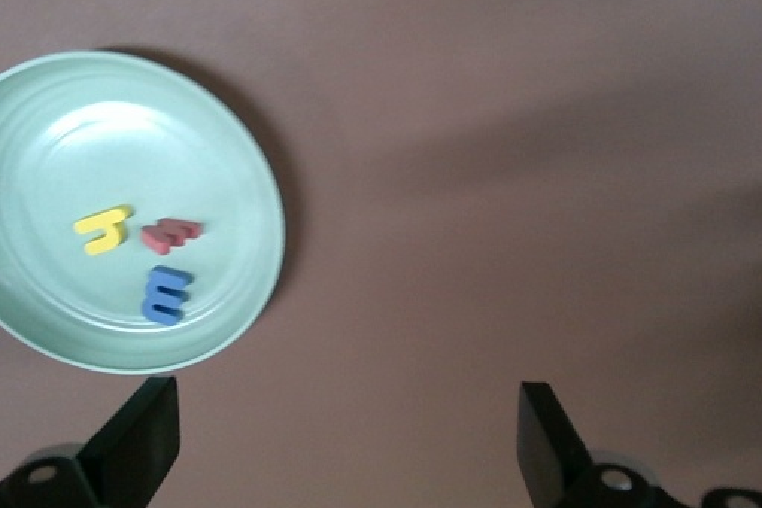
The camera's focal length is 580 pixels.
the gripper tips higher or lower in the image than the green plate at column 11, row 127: lower
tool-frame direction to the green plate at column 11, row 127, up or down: up
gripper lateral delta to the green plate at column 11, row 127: 20.5 cm left
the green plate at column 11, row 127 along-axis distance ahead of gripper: 17.2 cm
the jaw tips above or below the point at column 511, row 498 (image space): above
